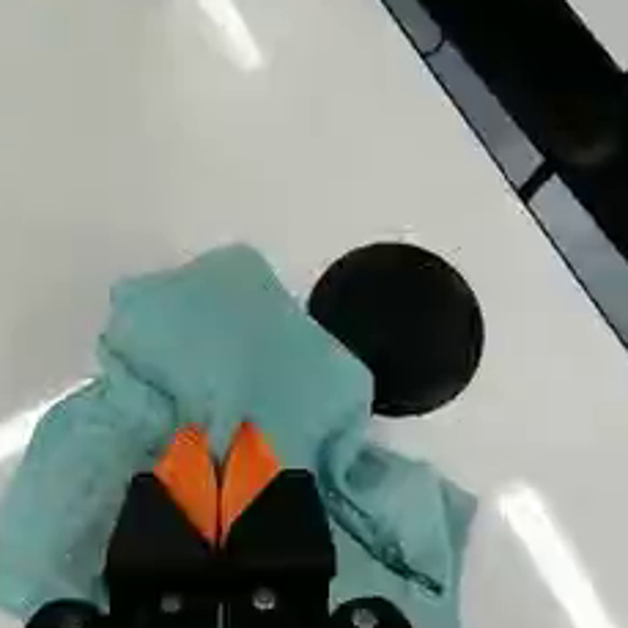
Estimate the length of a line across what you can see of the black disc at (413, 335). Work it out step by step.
Physical span ≈ 9.2 cm
Edges: (355, 246), (454, 398)
Span in the image = √((454 − 355)² + (398 − 246)²) = 181 px
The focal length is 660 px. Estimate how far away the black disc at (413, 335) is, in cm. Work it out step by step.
Depth = focal length × physical span / span in the image = 660 × 9.2 / 181 = 33.5 cm
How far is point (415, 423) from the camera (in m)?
0.32
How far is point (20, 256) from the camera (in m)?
0.34
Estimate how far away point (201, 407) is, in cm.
19.7
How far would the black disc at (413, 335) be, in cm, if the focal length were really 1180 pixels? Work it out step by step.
Depth = focal length × physical span / span in the image = 1180 × 9.2 / 181 = 60.0 cm
